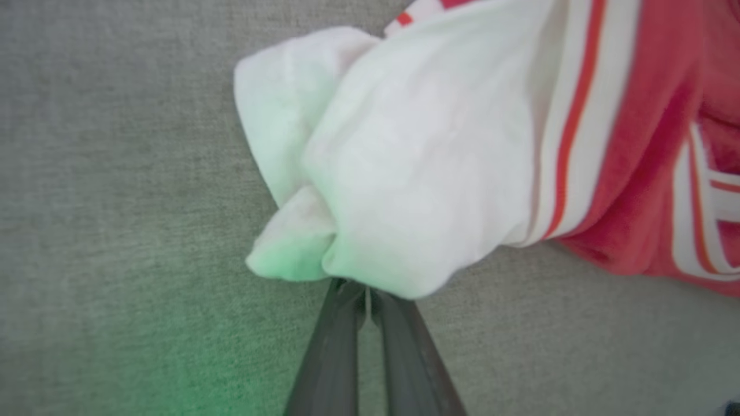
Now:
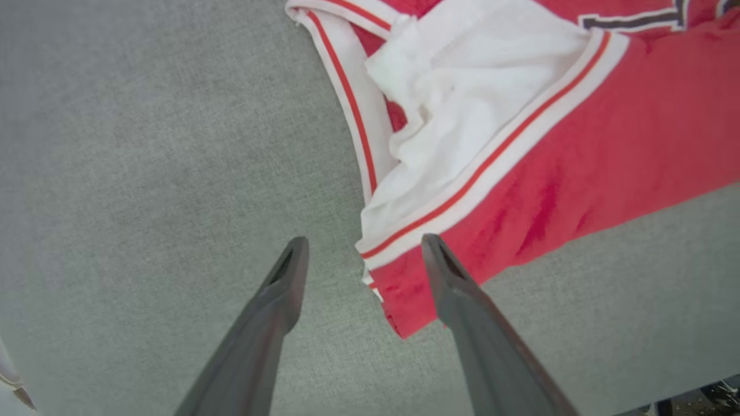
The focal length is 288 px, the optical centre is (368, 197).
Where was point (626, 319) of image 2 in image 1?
[606, 313]
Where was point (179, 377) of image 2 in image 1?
out of view
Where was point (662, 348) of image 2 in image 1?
[643, 364]
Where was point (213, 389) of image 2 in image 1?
on the gripper
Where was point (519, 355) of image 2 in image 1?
on the gripper
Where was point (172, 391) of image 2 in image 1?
out of view
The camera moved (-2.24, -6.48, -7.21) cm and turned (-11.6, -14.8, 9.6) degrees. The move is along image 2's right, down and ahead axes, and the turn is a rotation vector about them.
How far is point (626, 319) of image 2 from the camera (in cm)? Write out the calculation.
Match in image 1: (606, 313)
Lens distortion: too large to triangulate
Estimated depth ≈ 16.3 cm
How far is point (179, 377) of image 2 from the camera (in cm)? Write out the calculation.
Match in image 1: out of view, so can't triangulate
Estimated depth ≈ 18.7 cm
